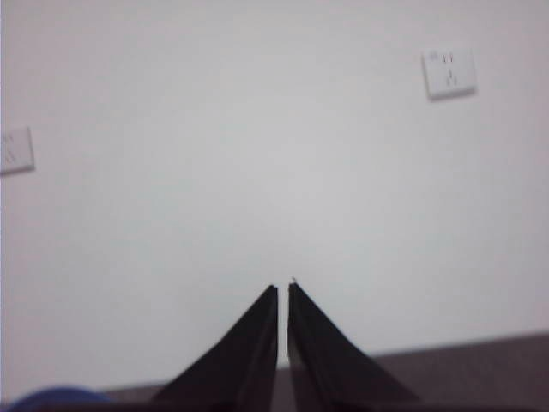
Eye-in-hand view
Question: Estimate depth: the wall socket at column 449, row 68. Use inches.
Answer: 28.5 in

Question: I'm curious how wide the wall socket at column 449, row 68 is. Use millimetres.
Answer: 88 mm

